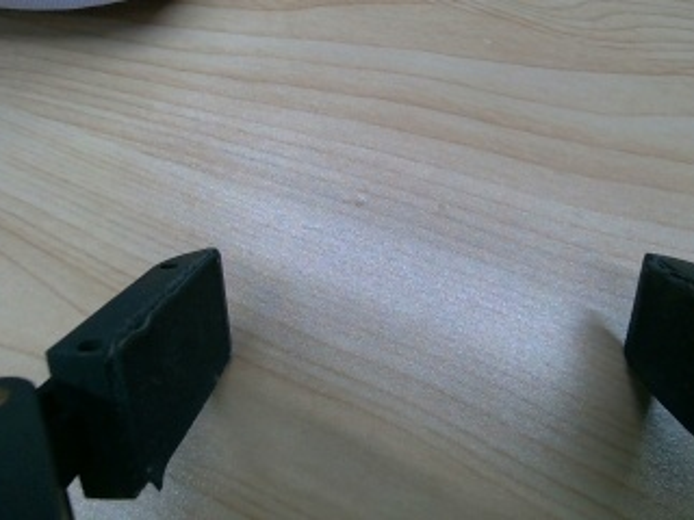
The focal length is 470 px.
[request] Of pixel 215,159 and pixel 465,382, which has the smaller depth?
[reply] pixel 465,382
[request] Pixel 348,98 is how far from pixel 261,131?
[reply] 2.6 centimetres
[request] Which one's nearer, pixel 261,131 or pixel 632,356?
[reply] pixel 632,356
[request] Tell me how far into the scene pixel 547,94 sits, measured from the camera.
[reply] 12.7 centimetres
[request] How long would a straight line from pixel 465,382 to pixel 215,159 be?
[reply] 8.3 centimetres
